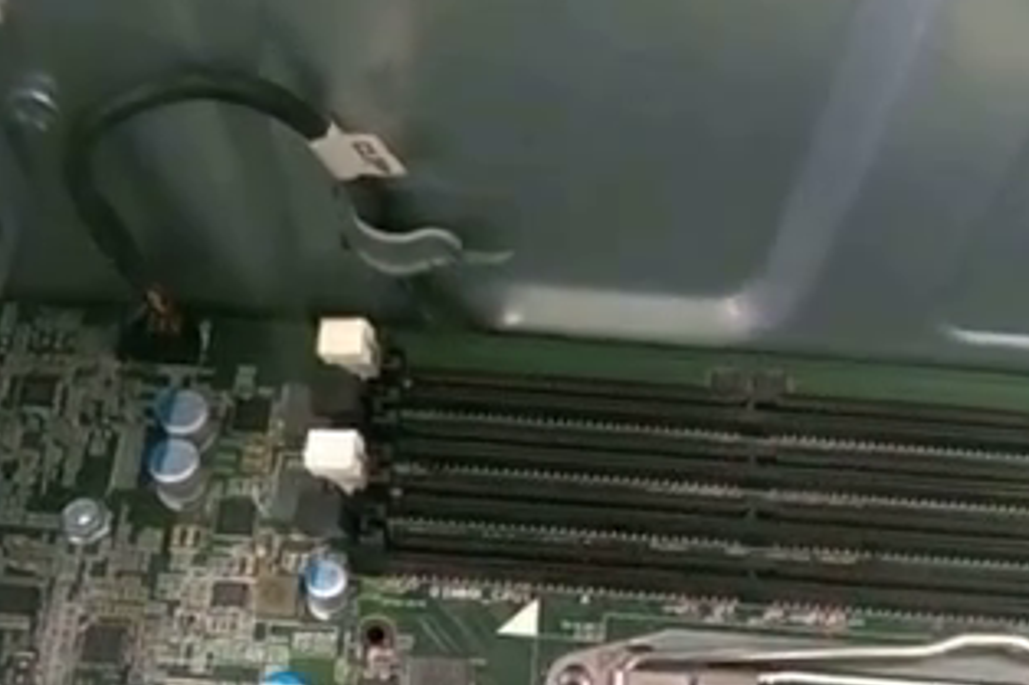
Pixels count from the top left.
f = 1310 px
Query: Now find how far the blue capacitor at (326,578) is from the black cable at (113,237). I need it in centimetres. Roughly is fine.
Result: approx. 6 cm
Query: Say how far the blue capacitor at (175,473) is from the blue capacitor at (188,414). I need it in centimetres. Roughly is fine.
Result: approx. 1 cm
